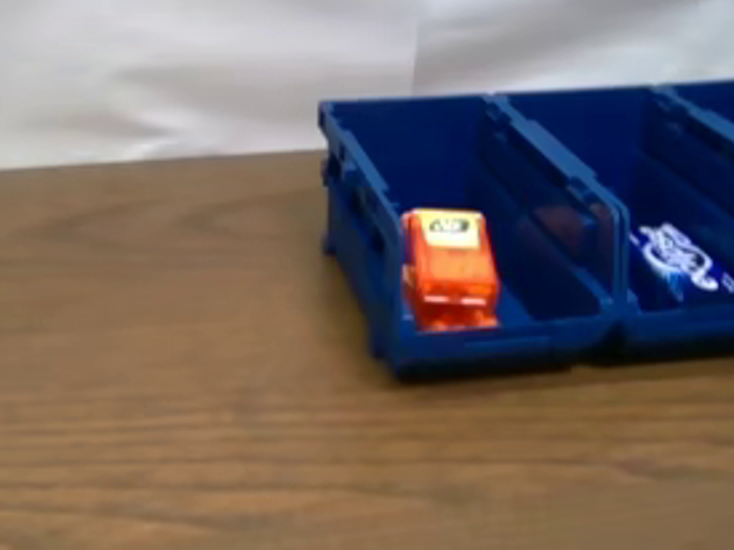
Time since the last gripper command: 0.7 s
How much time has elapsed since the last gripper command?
The last gripper command was issued 0.7 s ago.
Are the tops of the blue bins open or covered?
Open
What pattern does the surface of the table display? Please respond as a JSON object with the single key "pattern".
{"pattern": "wood grain"}
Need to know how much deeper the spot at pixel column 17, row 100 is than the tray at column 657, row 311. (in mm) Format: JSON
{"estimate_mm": 153}
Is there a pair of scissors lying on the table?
No, there is not.
